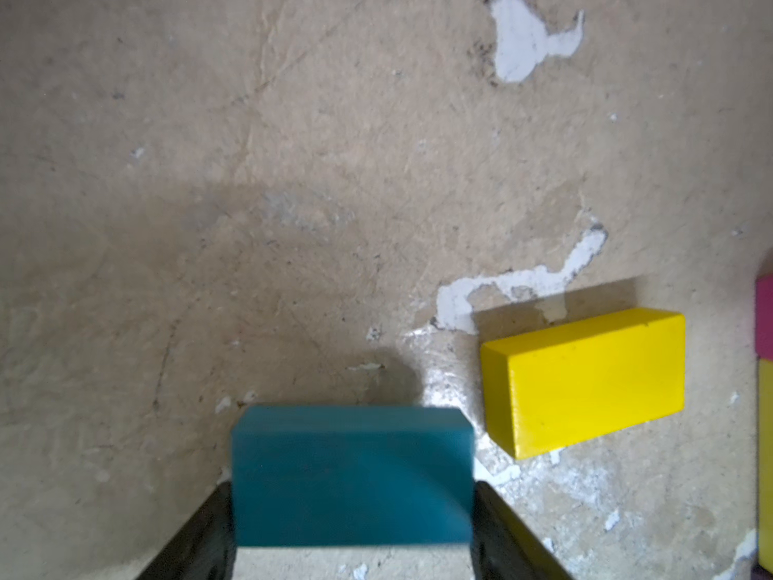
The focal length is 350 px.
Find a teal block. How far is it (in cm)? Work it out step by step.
Position in the image: (346, 476)
Edges: (232, 476), (472, 476)
Apparent size = 472 - 232 = 240 px
Actual size ≈ 5.9 cm
Distance from the camera = focal length × actual size / apparent size = 350 × 5.9 / 240 = 8.6 cm
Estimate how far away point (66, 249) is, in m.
0.084
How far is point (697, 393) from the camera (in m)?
0.130
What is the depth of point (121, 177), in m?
0.085
